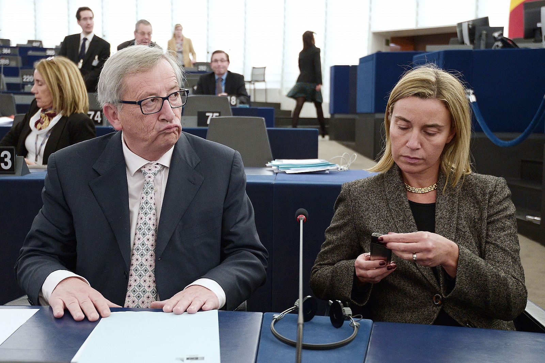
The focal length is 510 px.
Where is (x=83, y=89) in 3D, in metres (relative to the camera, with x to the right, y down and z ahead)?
(-1.18, -0.57, 3.22)

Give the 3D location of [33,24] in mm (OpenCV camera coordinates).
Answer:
(-6708, -4424, 14469)

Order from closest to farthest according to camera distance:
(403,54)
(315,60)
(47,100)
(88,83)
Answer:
1. (47,100)
2. (88,83)
3. (403,54)
4. (315,60)

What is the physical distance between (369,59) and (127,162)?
6493 mm

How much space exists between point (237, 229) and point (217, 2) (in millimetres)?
13170

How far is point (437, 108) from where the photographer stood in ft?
4.50

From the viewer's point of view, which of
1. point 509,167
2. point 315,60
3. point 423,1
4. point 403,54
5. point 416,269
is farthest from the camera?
point 423,1

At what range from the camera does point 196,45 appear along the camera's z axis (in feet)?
45.2

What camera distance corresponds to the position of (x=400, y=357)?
86 centimetres

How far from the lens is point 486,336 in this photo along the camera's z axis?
3.14 ft

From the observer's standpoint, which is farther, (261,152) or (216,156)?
(261,152)

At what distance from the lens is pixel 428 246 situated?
1.18 metres

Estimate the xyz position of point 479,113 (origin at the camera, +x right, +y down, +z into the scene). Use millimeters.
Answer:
(1825, -601, 4539)

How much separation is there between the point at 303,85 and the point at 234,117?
633 cm

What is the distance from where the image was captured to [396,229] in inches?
54.2

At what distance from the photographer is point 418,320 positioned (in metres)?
1.32

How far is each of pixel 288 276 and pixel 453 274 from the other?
0.98 m

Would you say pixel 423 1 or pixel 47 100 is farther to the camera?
pixel 423 1

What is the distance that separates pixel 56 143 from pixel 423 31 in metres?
10.4

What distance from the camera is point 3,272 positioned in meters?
2.15

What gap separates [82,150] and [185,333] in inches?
29.4

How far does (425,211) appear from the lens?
1.43 meters

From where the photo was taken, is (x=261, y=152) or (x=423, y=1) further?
(x=423, y=1)
